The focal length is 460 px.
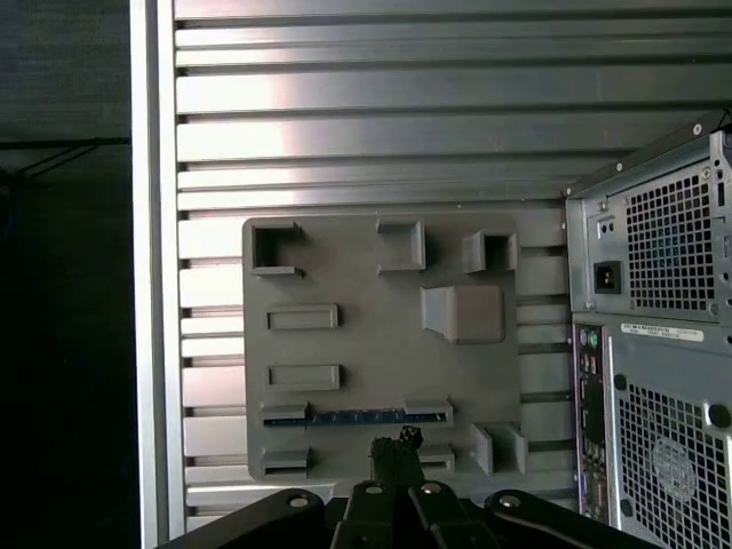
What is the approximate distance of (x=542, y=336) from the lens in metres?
0.37

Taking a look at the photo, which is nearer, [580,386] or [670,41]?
[580,386]

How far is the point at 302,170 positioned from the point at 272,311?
0.12 meters

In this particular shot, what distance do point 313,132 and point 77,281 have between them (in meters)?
1.09

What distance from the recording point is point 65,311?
3.885ft

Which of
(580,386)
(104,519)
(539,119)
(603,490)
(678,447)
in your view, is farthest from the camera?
(104,519)

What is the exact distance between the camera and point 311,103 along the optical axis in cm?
37.2

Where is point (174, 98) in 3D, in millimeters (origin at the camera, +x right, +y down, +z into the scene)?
(-157, -150, 371)

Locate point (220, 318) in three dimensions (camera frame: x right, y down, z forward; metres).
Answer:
(-0.117, 0.031, 0.367)

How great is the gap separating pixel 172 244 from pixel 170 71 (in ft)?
0.47

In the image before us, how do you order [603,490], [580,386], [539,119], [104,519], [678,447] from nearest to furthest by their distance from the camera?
[678,447], [603,490], [580,386], [539,119], [104,519]

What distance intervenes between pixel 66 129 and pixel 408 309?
4.137 feet

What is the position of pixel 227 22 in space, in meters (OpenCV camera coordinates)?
(-0.114, -0.215, 0.374)

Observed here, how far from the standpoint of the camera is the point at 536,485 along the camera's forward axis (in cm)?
36.5

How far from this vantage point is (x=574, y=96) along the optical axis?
37.6cm

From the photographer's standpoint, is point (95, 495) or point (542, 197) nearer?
point (542, 197)

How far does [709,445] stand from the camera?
0.724 feet

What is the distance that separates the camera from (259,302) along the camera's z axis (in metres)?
0.36

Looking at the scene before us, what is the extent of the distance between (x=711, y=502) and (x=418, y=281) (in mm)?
220

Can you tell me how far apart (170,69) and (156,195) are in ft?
0.34

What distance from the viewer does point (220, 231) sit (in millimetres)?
368

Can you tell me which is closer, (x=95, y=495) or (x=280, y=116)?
(x=280, y=116)

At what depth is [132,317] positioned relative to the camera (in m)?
1.19
